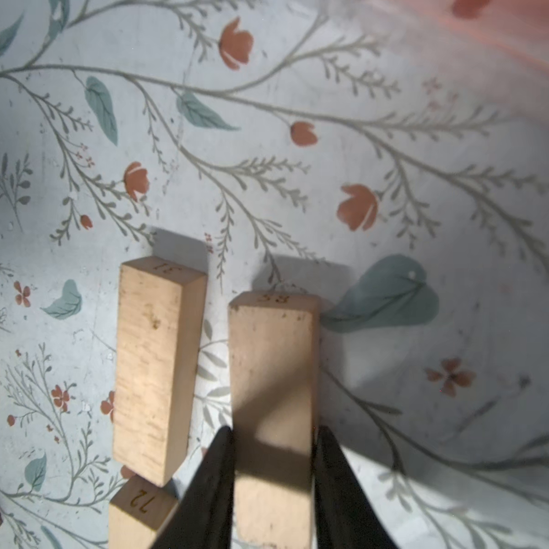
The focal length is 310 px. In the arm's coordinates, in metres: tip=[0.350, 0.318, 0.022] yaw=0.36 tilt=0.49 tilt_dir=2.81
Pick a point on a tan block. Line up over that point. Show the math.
Tan block: at (274, 371)
Spot straight below the gripper: (273, 443)
Gap right in the image ≈ 0.003 m
Gap up in the image ≈ 0.025 m
Image right, in the arm's axes = (cos(yaw), sin(yaw)) = (cos(0.36), sin(0.36)) = (0.936, 0.352)
Image up, in the arm's axes = (-sin(yaw), cos(yaw)) = (-0.352, 0.936)
Move = gap right · image right + gap up · image up = 0.003 · (0.936, 0.352) + 0.025 · (-0.352, 0.936) = (-0.006, 0.024) m
Target = tip + move = (0.350, 0.318) + (-0.006, 0.024) = (0.344, 0.342) m
Distance to move = √((-0.006)² + 0.024²) = 0.025 m
Lined up before moving (within 0.02 m)? 0.025 ≥ 0.02, so no
